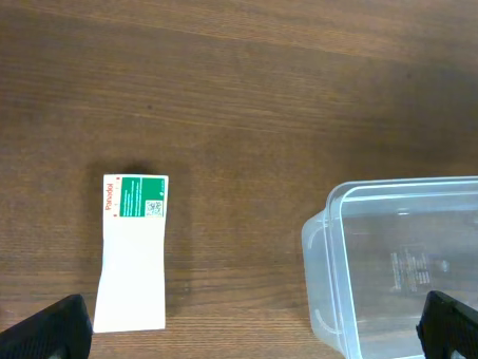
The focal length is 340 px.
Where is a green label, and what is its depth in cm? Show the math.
Position in the image: (144, 190)
Edge pixels: (121, 196), (164, 196)
Span in the image = 164 - 121 = 43 px
Actual span ~ 3.3 cm
Distance = focal length * actual span / span in the image = 340 * 3.3 / 43 = 26.1 cm
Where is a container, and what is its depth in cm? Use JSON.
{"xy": [462, 237], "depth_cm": 36.1}
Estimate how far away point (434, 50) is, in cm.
42.3
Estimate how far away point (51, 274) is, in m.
0.275
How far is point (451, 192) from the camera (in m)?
0.280
